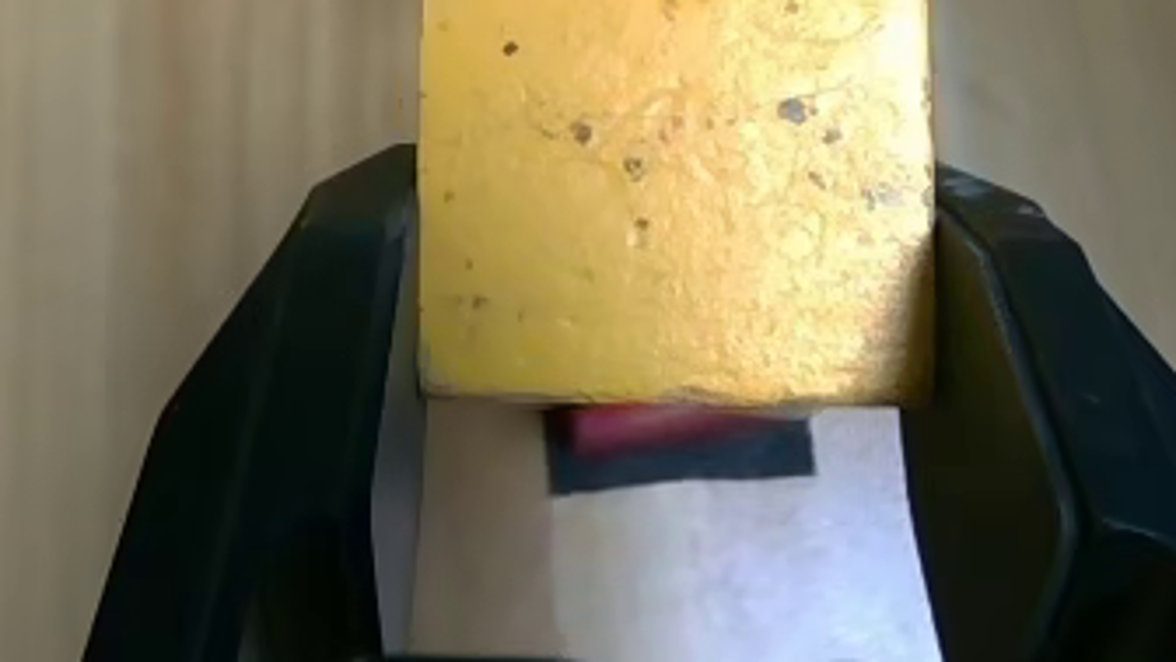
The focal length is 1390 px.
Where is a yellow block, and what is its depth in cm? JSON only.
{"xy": [677, 155], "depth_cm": 10.8}
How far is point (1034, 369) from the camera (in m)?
0.09
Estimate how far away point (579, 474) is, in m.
0.26
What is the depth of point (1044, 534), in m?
0.08
